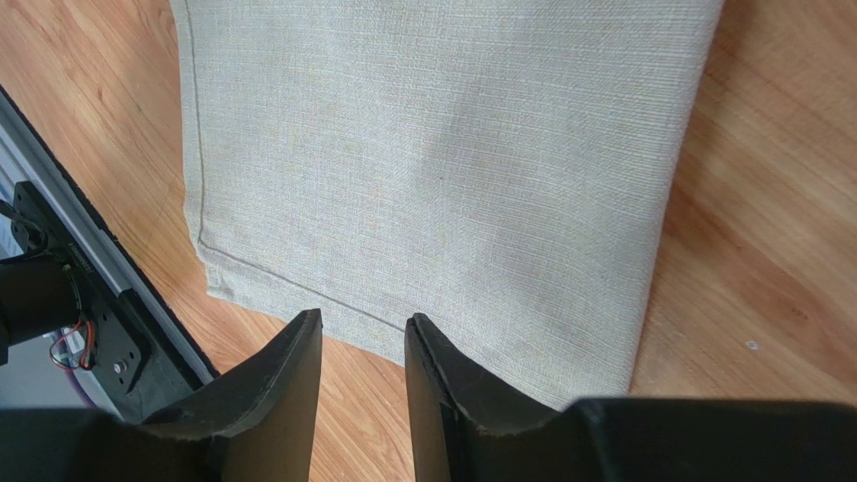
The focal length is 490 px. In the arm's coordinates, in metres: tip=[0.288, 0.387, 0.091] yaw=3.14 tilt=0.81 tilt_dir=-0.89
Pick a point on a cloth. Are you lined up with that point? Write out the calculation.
Cloth: at (434, 130)
Spot straight below the gripper: (461, 262)
Offset right in the image: about -0.014 m
Offset up in the image: about 0.054 m
Image right, in the arm's axes = (cos(yaw), sin(yaw)) = (cos(3.14), sin(3.14)) = (-1.000, 0.002)
Image up, in the arm's axes = (-sin(yaw), cos(yaw)) = (-0.002, -1.000)
Move = offset right * image right + offset up * image up = -0.014 * (-1.000, 0.002) + 0.054 * (-0.002, -1.000) = (0.014, -0.054) m
Target = tip + move = (0.288, 0.387) + (0.014, -0.054) = (0.302, 0.333) m
Distance to move = sqrt(0.014^2 + (-0.054)^2) = 0.056 m
Lined up (within 0.02 m)? 0.056 >= 0.02, so no
